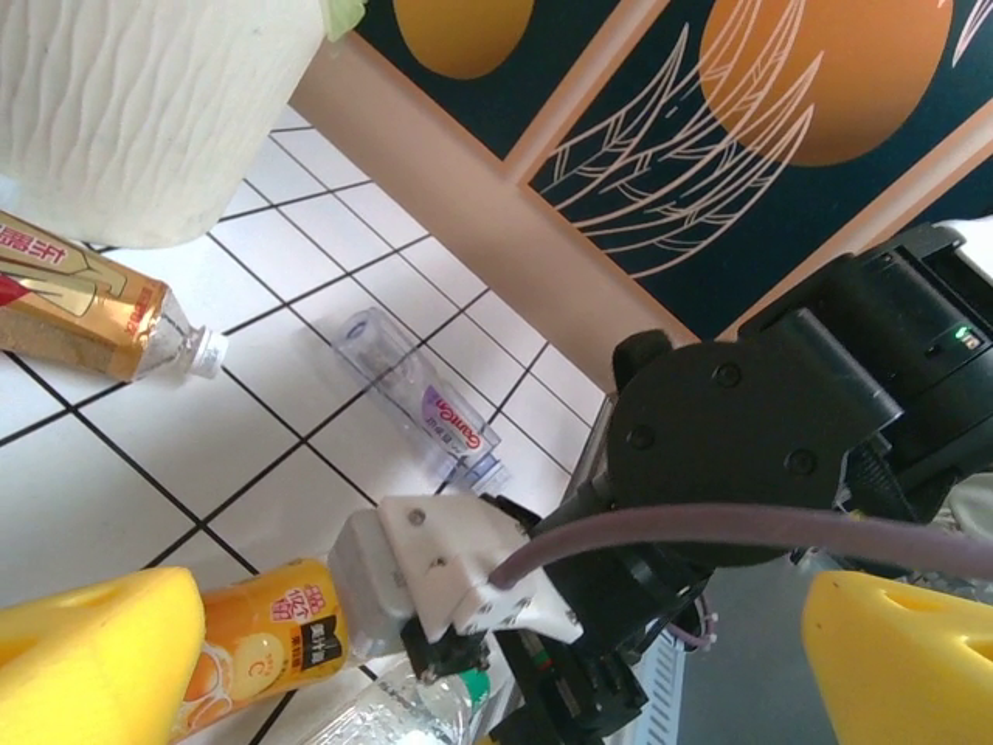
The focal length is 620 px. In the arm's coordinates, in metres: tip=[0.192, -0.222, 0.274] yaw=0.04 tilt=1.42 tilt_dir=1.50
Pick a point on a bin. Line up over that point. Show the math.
Bin: pixel (140, 109)
Where the gripper would land: below the picture
Offset right in the picture ≈ -0.172 m
Offset up in the picture ≈ 0.342 m
Picture right, in the arm's axes = (cos(yaw), sin(yaw)) = (cos(0.04), sin(0.04)) = (0.999, 0.040)
Picture up, in the arm's axes = (-sin(yaw), cos(yaw)) = (-0.040, 0.999)
Move = offset right · picture right + offset up · picture up = -0.172 · (0.999, 0.040) + 0.342 · (-0.040, 0.999) = (-0.186, 0.335) m
Goal = tip + move = (0.192, -0.222) + (-0.186, 0.335) = (0.006, 0.113) m
Length of the move = √((-0.186)² + 0.335²) = 0.383 m
Already lined up (within 0.02 m)? 0.383 ≥ 0.02, so no
